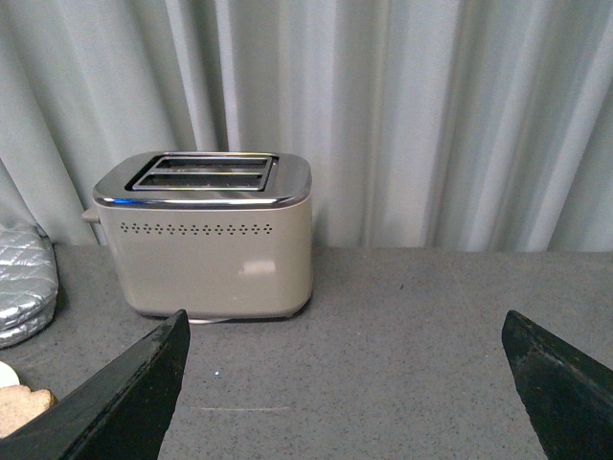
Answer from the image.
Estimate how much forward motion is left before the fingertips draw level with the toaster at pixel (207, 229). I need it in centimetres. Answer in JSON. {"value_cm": 28.7}
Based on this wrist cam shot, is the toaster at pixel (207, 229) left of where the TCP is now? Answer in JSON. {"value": true}
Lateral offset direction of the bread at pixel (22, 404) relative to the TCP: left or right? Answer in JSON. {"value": "left"}
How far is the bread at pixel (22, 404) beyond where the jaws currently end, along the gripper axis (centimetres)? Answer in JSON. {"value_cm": 16.2}
